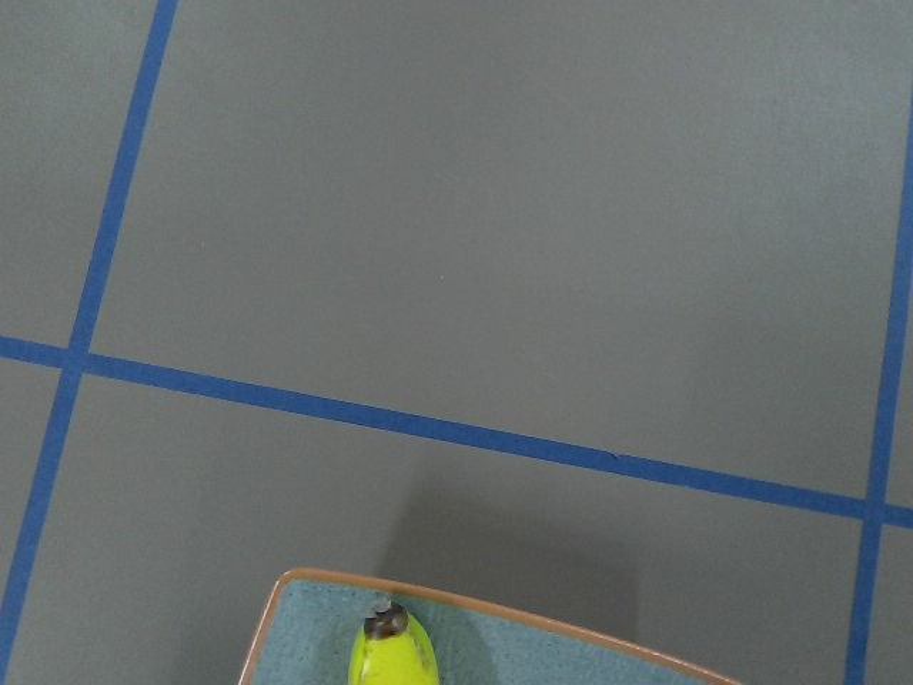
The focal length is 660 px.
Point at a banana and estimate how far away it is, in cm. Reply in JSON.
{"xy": [391, 650], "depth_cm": 23.8}
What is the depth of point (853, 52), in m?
0.359
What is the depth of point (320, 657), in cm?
26.6
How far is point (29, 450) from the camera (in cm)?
32.4
